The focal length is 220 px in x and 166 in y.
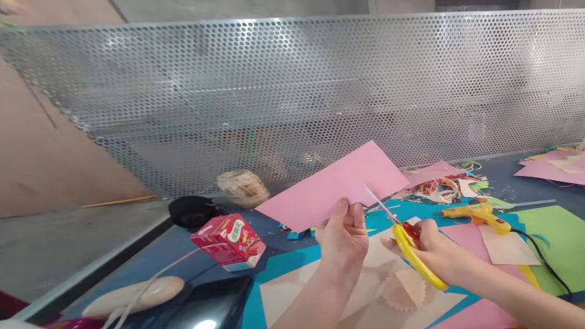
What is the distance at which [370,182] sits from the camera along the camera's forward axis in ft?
0.917

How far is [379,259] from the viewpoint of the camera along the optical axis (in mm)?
326

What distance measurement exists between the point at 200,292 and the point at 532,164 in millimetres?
834

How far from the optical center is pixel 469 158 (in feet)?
1.986

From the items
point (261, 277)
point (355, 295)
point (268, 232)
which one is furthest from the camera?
point (268, 232)

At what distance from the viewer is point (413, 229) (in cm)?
26.0

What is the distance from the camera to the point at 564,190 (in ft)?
0.961

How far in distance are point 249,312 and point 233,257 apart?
11.5 cm

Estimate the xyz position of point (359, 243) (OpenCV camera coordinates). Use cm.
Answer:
(7.4, 13.6, 27.9)

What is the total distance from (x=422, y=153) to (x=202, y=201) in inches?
24.12

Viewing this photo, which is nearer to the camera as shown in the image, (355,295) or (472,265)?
(472,265)

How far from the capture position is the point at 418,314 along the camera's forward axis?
206 millimetres

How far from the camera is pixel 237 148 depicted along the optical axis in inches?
30.49

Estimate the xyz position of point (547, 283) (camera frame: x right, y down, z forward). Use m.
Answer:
(0.302, 0.201, 0.154)

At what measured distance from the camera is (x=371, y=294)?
0.863 feet

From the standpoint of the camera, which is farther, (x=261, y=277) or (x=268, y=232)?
(x=268, y=232)

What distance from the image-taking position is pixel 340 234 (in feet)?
0.916

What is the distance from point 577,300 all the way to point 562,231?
159mm

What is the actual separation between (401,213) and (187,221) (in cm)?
46.8

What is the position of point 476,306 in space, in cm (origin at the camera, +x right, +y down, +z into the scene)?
(19.3, 22.3, 17.5)

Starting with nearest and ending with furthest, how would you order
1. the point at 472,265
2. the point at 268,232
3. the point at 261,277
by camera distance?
the point at 472,265, the point at 261,277, the point at 268,232

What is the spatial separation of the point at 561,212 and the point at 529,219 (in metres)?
0.076

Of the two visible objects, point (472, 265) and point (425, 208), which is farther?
point (425, 208)
